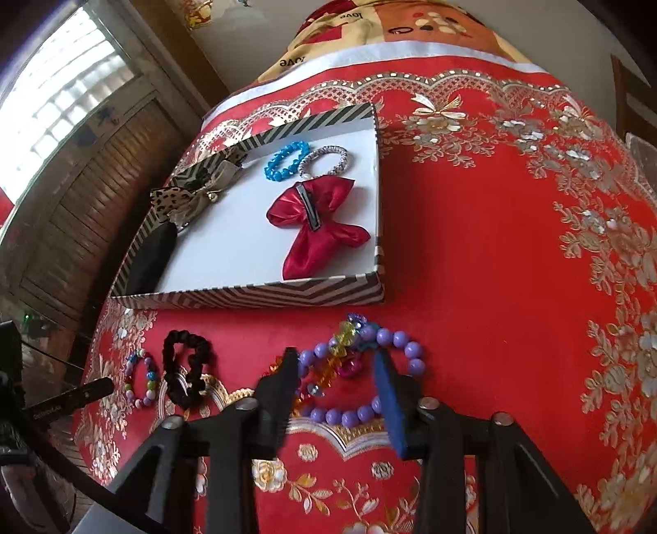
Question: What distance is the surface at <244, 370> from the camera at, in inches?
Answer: roughly 6.6 inches

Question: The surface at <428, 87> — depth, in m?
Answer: roughly 0.246 metres

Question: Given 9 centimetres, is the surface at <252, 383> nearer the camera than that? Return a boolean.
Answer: false

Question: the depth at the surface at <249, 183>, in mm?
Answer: roughly 280 millimetres

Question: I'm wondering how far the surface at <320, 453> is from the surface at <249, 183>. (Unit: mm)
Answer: roughly 290 millimetres

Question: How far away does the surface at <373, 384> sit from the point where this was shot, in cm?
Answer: roughly 13.4 centimetres

